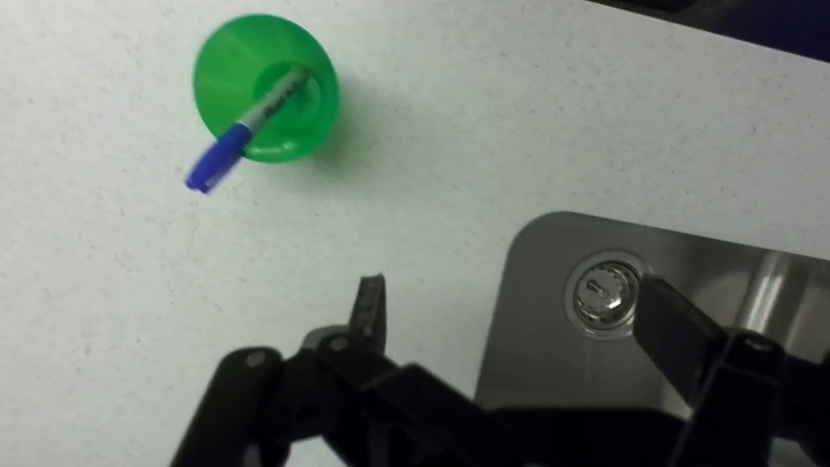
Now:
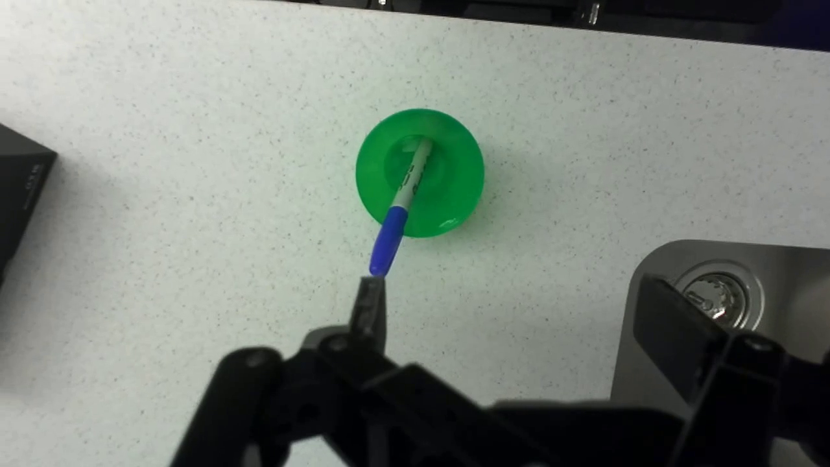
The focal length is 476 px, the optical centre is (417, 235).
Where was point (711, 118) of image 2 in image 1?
[601, 87]
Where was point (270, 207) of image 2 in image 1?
[123, 123]
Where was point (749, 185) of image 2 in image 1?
[633, 161]
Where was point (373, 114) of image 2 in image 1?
hidden
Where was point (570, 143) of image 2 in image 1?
[457, 95]
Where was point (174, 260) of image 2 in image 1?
[7, 170]
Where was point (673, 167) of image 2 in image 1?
[560, 133]
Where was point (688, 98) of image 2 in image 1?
[580, 63]
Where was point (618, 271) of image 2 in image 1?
[497, 236]
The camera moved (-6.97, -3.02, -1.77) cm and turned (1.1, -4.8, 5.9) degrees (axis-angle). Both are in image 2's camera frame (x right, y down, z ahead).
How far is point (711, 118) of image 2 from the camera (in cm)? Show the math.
Same point in image 1: (601, 87)
Lens distortion: small
Without the rotation = (601, 87) rotated by (-1.1, 4.8, -5.9) degrees = (631, 71)
Parallax in x = 631 - 711 = -80 px
Pixels from centre = 631 - 417 = 214 px
Depth = (focal length * move right - pixels from centre * move ahead) / parallax = (476 * (-6.97) - 214 * (-1.77)) / (-80) = (-3317.72 - (-378.78)) / (-80) = -2938.94 / (-80) = 36.7 cm
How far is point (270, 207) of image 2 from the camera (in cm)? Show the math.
Same point in image 1: (123, 123)
Lens distortion: small
Without the rotation = (123, 123) rotated by (-1.1, 4.8, -5.9) degrees = (168, 165)
Parallax in x = 168 - 270 = -102 px
Pixels from centre = 168 - 417 = -249 px
Depth = (focal length * move right - pixels from centre * move ahead) / parallax = (476 * (-6.97) - (-249) * (-1.77)) / (-102) = (-3317.72 - 440.73) / (-102) = -3758.45 / (-102) = 36.8 cm
